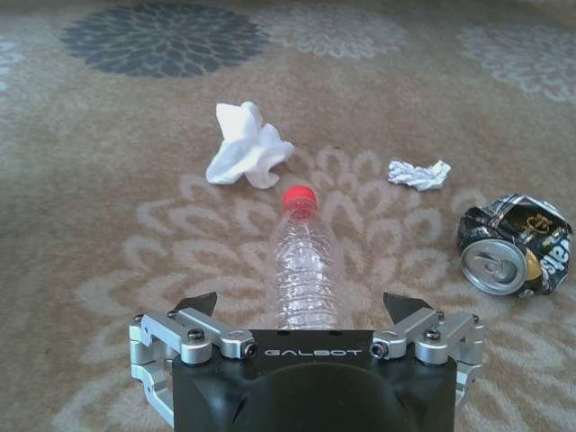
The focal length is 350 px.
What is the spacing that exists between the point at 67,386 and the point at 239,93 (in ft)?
1.425

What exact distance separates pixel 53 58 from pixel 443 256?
2.143 feet

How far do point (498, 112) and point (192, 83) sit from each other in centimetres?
48.3

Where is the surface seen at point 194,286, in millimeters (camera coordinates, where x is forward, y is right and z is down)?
(302, -76, 58)

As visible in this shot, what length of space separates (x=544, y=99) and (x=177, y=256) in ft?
2.140

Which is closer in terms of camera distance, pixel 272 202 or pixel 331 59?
pixel 272 202

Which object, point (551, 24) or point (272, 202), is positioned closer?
point (272, 202)

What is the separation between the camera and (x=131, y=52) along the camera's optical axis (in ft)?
1.991

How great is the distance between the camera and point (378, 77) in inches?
23.88

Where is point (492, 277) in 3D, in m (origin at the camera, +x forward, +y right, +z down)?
(0.309, 0.184, 0.052)

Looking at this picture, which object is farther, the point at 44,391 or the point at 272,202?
the point at 272,202

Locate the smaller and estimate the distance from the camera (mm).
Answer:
(418, 174), 401 mm

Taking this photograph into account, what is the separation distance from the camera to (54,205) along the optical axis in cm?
35.4

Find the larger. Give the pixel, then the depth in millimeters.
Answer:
(245, 147), 376 millimeters

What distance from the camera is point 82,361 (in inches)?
9.96

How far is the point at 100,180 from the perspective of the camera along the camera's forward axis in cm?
38.3

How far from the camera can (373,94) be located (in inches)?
22.20

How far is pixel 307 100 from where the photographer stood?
0.536m

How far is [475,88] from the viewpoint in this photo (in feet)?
1.984
